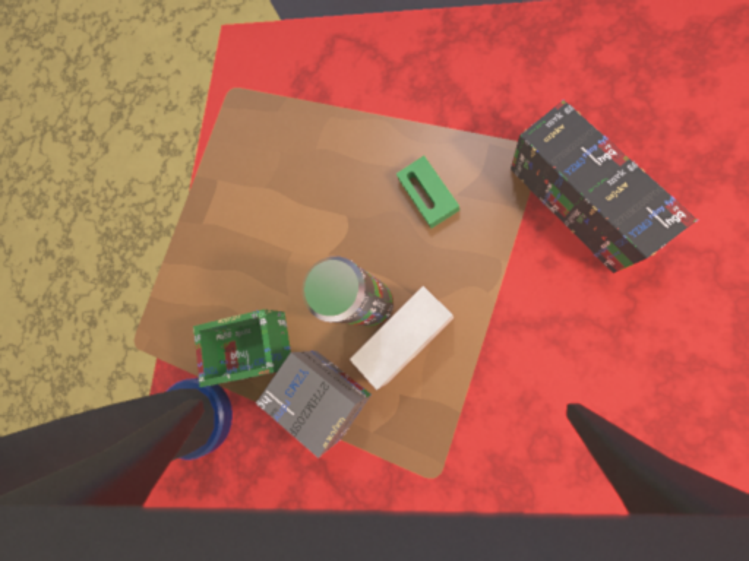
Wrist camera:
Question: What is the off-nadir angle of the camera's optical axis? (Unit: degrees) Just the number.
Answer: 16

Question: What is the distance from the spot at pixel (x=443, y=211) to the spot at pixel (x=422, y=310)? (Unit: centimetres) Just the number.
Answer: 12

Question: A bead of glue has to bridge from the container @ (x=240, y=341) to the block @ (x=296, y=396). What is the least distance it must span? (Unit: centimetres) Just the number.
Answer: 1

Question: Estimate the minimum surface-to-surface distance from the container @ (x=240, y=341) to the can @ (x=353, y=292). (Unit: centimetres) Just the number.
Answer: 8

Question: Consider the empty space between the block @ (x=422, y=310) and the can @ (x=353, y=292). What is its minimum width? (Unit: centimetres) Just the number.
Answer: 1

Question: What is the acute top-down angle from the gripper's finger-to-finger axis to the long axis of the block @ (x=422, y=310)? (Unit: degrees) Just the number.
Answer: 44

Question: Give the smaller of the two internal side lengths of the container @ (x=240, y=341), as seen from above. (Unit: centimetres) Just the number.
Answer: 5

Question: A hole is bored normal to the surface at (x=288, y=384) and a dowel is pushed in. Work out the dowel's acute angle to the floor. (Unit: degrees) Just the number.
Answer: 90

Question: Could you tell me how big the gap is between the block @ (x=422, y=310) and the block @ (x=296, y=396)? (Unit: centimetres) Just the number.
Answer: 2

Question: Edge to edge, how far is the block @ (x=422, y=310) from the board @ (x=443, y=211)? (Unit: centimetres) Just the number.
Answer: 7

